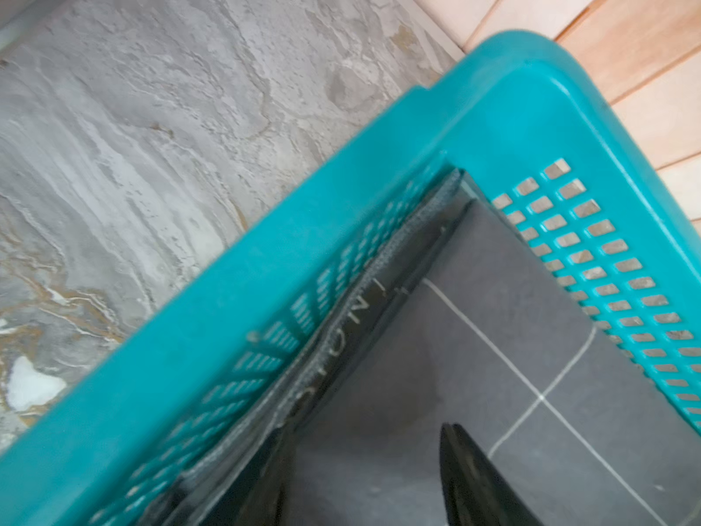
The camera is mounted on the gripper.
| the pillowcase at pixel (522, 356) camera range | 12.8 cm. |
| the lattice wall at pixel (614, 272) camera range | 12.9 cm. |
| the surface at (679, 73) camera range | 18.6 cm. |
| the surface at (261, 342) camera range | 8.1 cm. |
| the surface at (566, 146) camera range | 11.1 cm. |
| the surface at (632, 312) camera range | 13.6 cm. |
